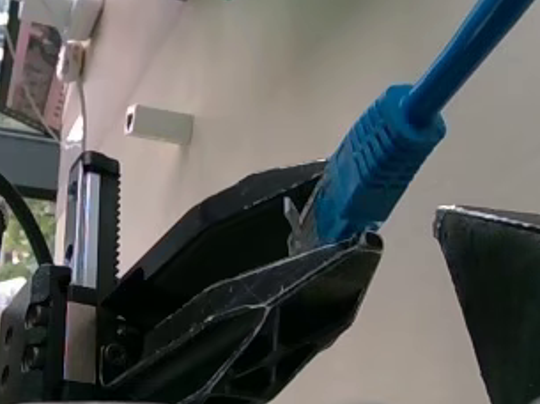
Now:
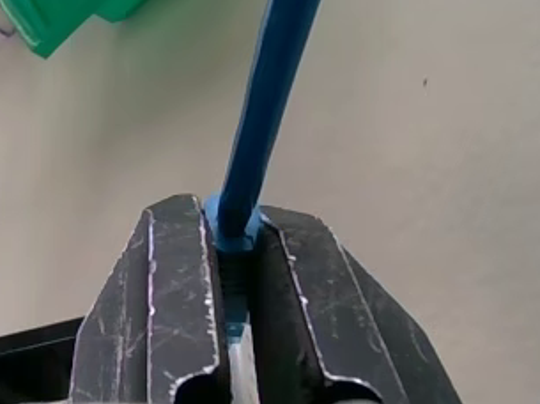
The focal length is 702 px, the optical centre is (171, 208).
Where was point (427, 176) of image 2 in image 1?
out of view
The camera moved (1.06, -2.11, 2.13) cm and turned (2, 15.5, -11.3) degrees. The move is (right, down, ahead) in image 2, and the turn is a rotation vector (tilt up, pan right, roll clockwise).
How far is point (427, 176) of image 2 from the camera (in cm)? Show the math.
Match in image 1: out of view, so can't triangulate
Depth by eye: about 14.9 cm
